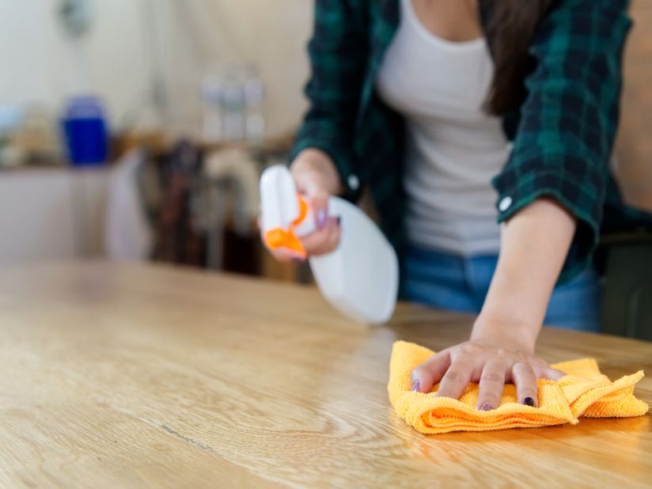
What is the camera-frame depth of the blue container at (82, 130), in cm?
412.9
